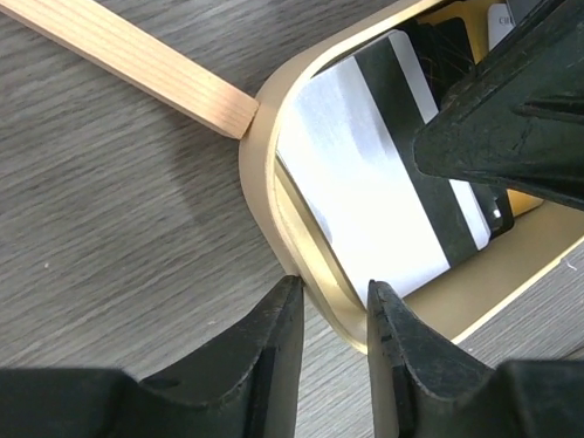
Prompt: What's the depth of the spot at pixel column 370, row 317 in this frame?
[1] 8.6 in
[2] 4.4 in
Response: 2

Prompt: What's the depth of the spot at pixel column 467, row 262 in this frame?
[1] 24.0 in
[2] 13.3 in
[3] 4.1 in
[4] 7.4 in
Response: 4

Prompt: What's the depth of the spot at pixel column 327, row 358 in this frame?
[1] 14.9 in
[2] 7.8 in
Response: 2

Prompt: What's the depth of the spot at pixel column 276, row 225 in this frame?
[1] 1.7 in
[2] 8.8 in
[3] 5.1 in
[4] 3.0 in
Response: 3

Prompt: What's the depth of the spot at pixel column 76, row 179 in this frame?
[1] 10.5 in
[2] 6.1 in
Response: 2

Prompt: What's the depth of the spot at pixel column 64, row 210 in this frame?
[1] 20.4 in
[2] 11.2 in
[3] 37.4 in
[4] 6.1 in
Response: 4

